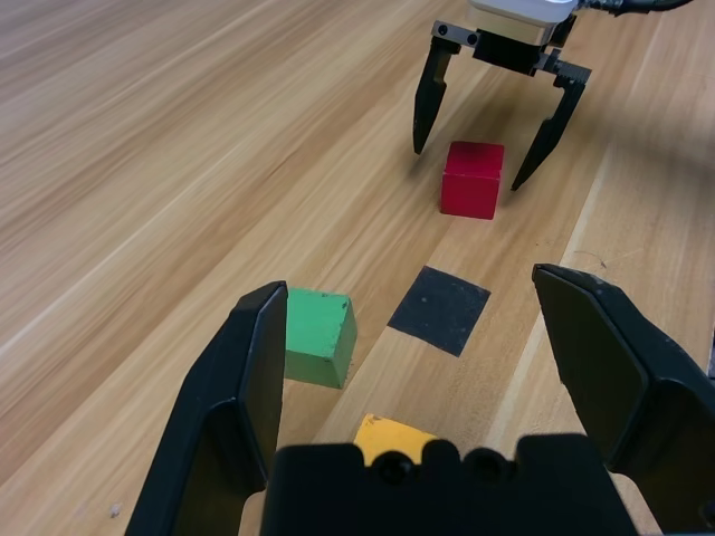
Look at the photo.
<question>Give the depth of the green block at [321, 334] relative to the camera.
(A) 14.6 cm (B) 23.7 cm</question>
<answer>B</answer>
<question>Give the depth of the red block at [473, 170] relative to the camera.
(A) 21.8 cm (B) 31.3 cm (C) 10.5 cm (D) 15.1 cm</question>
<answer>B</answer>
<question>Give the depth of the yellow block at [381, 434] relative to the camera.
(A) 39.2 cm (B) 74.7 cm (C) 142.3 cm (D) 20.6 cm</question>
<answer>D</answer>
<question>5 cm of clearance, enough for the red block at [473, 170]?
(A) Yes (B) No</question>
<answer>A</answer>
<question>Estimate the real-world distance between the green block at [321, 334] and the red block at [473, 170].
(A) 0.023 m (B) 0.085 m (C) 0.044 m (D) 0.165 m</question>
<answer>D</answer>
